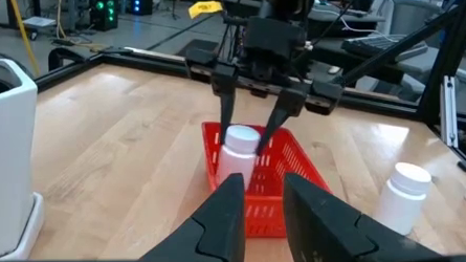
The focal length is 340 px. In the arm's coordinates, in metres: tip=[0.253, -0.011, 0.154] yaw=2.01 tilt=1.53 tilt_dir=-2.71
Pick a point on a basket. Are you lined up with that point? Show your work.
Basket: at (266, 221)
Where the gripper would land, going straight down: below the picture
Offset right in the picture ≈ 0.048 m
Offset up in the picture ≈ 0.165 m
Picture right, in the arm's axes = (cos(yaw), sin(yaw)) = (cos(2.01), sin(2.01)) = (-0.425, 0.905)
Picture up, in the arm's axes = (-sin(yaw), cos(yaw)) = (-0.905, -0.425)
Move = offset right · picture right + offset up · picture up = 0.048 · (-0.425, 0.905) + 0.165 · (-0.905, -0.425) = (-0.170, -0.027) m
Goal = tip + move = (0.253, -0.011) + (-0.170, -0.027) = (0.083, -0.038) m
Distance to move = √((-0.170)² + (-0.027)²) = 0.172 m
Lined up (within 0.02 m)? 0.172 ≥ 0.02, so no
